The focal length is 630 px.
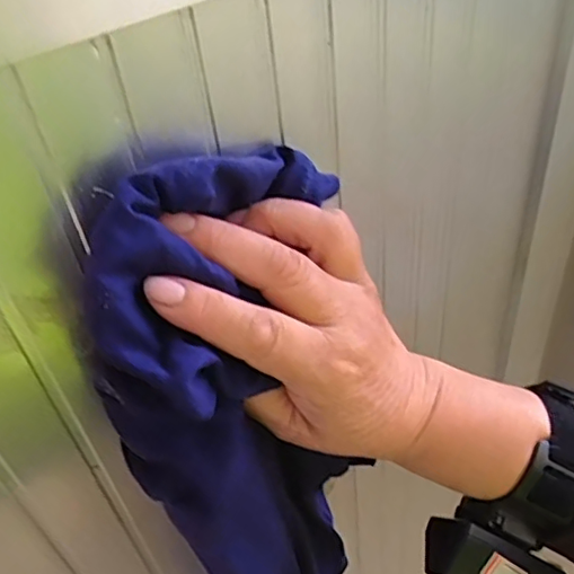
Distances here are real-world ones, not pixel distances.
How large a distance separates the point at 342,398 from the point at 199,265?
79mm

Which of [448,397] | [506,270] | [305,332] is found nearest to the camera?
[305,332]

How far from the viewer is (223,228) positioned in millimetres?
235

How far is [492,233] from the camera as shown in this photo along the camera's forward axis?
0.430 meters

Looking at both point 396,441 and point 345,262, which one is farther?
point 396,441

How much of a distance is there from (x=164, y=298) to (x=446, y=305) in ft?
0.918

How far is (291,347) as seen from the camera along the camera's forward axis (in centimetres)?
22.9

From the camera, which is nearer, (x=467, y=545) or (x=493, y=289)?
(x=467, y=545)

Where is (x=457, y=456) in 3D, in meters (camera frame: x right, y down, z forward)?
(0.080, 0.079, 0.288)

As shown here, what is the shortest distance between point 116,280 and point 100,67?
0.221ft

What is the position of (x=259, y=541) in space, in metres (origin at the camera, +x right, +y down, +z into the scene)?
(-0.012, 0.115, 0.281)

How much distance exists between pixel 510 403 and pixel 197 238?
174 millimetres

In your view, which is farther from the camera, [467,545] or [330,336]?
[467,545]

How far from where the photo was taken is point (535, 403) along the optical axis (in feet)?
0.998

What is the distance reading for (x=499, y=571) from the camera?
0.968ft

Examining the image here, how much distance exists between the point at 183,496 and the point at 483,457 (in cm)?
13.7

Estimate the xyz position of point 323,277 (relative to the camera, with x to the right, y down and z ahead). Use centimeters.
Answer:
(1.4, -0.3, 24.5)

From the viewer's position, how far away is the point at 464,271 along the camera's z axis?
439 millimetres

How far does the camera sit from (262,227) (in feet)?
0.823

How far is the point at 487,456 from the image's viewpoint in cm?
28.7

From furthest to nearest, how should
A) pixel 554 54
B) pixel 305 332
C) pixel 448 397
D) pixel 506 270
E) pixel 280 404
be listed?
pixel 506 270 → pixel 554 54 → pixel 448 397 → pixel 280 404 → pixel 305 332

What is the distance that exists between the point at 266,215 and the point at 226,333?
0.178ft

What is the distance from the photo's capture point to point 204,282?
226mm
